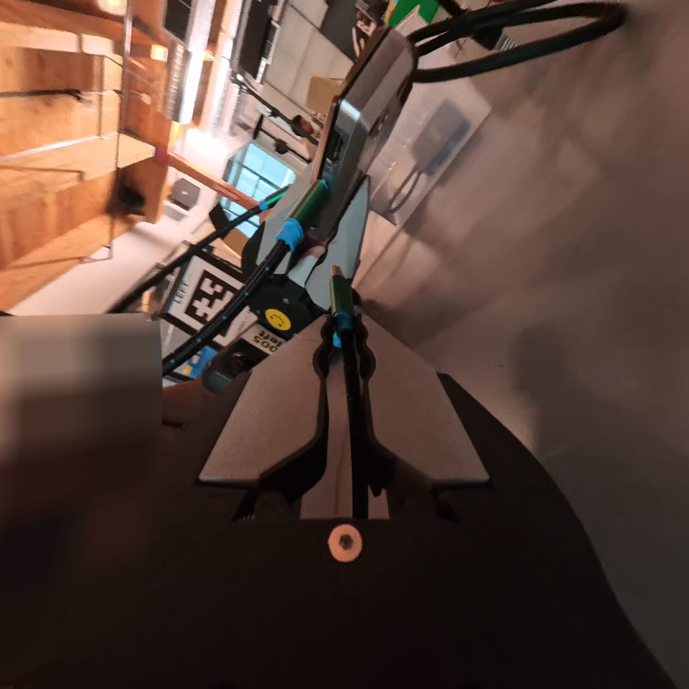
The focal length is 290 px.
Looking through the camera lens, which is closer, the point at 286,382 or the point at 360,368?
the point at 286,382

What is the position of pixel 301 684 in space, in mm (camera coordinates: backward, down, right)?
(-36, 43, -5)

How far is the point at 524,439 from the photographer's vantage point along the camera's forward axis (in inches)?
4.84

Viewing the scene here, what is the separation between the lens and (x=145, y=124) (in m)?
4.294

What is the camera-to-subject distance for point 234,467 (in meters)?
0.066

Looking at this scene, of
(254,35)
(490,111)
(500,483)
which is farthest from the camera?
(254,35)

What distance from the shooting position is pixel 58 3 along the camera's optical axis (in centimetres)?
265.0

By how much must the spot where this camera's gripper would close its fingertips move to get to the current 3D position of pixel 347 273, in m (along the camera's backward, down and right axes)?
(-0.050, -0.036, 0.003)

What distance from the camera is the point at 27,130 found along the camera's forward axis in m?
2.892

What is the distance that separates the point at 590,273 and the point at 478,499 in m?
0.122

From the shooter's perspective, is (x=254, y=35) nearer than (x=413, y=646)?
No

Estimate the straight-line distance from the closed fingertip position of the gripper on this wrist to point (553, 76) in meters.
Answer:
0.246

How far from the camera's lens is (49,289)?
356.9cm

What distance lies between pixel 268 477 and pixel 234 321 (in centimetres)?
87.3

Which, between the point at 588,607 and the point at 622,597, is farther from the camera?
the point at 622,597

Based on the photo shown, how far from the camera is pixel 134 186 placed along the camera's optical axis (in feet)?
15.910

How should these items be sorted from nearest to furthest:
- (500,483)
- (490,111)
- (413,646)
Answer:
(413,646) < (500,483) < (490,111)

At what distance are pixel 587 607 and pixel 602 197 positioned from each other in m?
0.167

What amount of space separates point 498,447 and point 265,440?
0.058 metres

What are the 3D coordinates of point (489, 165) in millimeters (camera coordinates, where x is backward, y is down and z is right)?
(-237, -147, 119)

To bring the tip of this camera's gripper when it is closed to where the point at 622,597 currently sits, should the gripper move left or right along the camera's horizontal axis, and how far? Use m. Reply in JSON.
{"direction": "right", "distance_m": 0.078}

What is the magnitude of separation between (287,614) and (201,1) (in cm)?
497.2

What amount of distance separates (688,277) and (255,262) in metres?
0.230

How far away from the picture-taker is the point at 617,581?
0.272 ft

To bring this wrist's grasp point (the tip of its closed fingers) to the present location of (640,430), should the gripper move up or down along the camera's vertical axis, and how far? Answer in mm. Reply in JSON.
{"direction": "down", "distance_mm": 41}

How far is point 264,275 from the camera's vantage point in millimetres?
128

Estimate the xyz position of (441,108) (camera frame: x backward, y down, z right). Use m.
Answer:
(-0.270, -0.221, 0.090)
